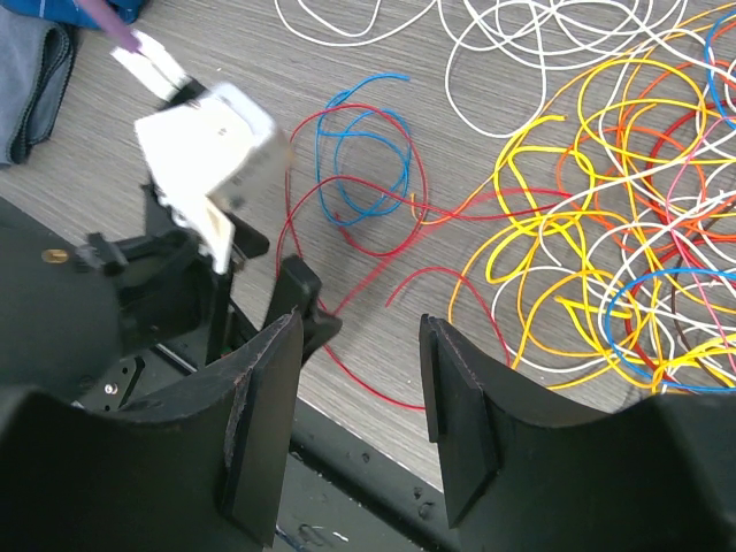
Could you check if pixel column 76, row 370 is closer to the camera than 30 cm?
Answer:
yes
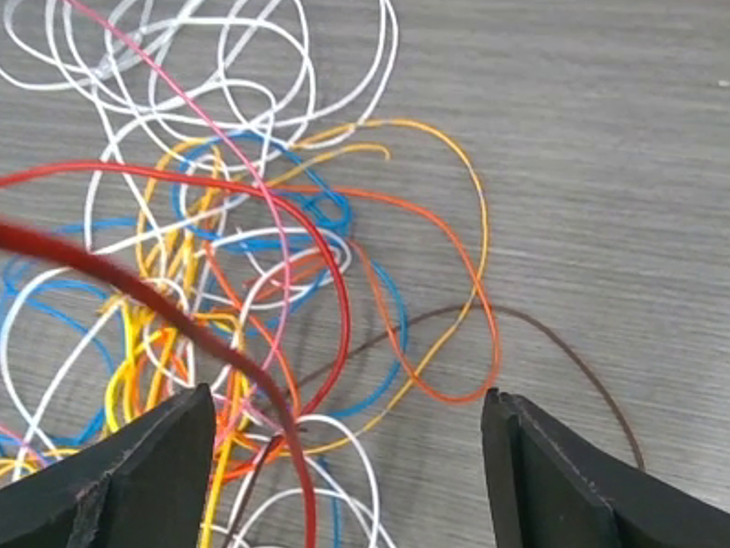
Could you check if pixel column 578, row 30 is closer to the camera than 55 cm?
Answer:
yes
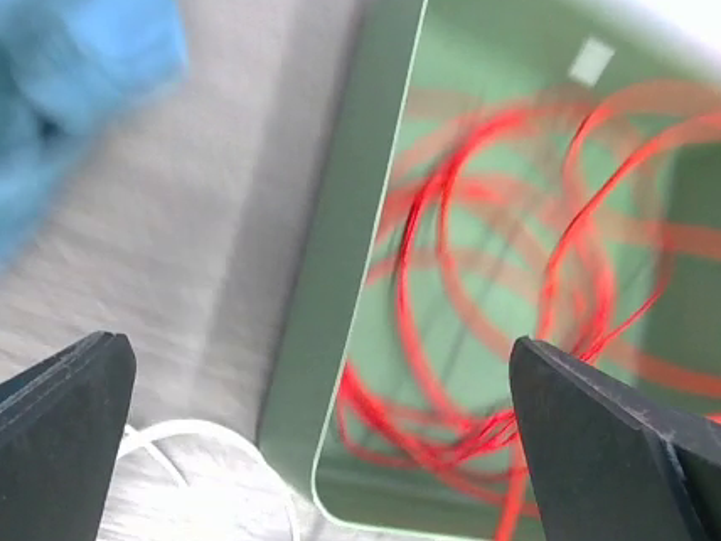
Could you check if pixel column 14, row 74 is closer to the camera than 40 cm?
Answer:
yes
